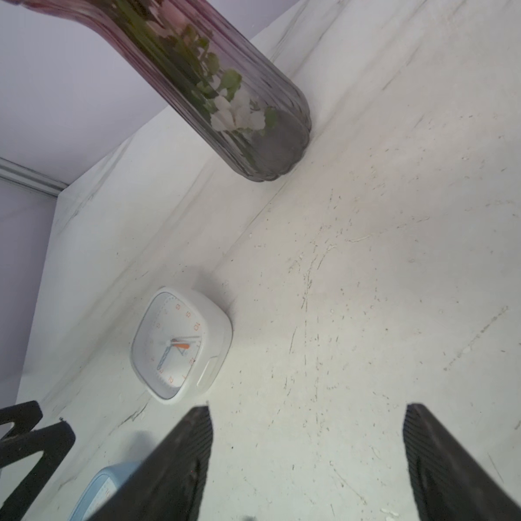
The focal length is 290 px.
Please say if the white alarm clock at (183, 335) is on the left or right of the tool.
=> Left, no doubt.
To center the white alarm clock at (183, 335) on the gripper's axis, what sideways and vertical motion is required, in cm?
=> You'd move 12.1 centimetres left and 10.7 centimetres down.
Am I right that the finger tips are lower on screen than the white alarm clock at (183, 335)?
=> Yes.
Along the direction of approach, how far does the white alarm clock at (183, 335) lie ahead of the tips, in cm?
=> 16.1 centimetres forward.
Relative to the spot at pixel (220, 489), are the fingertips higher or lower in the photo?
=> In the photo, the fingertips appear higher than the spot at pixel (220, 489).
